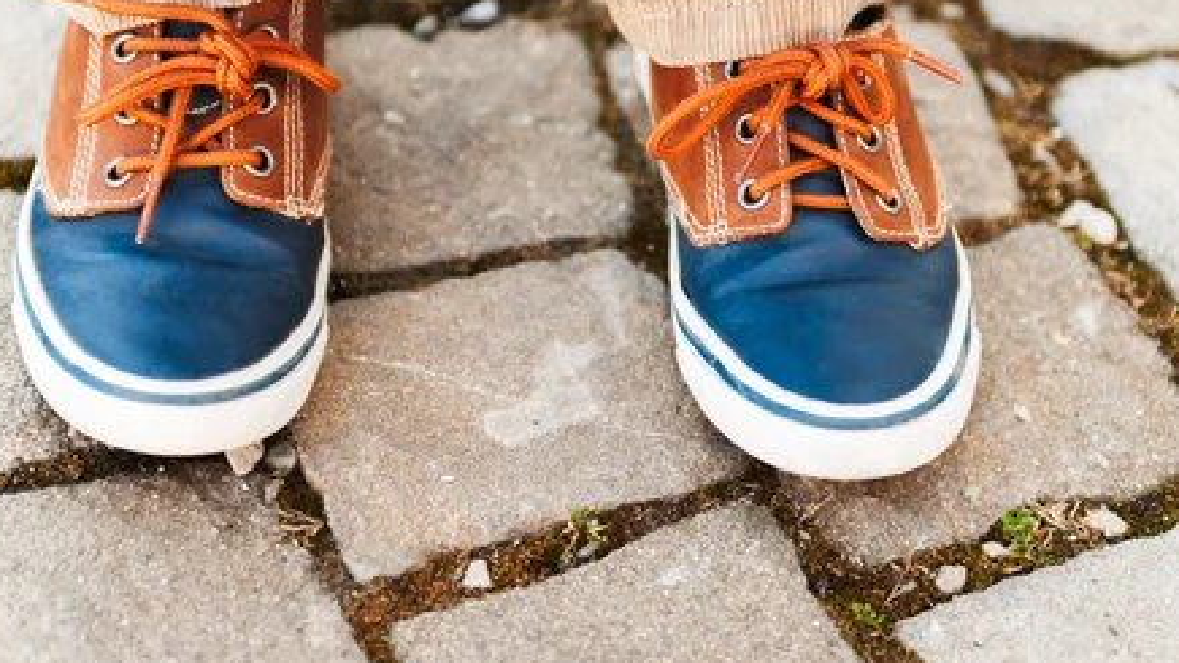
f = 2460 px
- What's the range from the camera to the pair of sneakers? Round it.
- 59 cm
- How far off is the stone paving block located at (498, 409) from whoever took this picture? Round it.
- 61 cm
- Would you say the surface at (474, 31) is behind the orange shoelace located at (807, 96), depth-wise, from the camera's view? Answer yes or no.
- Yes
- How far do you reckon the pair of sneakers located at (250, 242) is from the orange shoelace located at (807, 96)? Round it.
- 14 cm
- Determine the distance from the surface at (915, 225) to the stone paving block located at (498, 409). Round it.
- 11 cm
- what is distance of the sneaker located at (817, 258) to the camera
Round it.
- 60 cm
- Estimate the camera's range to the white rubber sole located at (182, 399). Round it.
- 57 cm
- Give the depth of the surface at (915, 225) relative to the camera. Round it.
- 61 cm
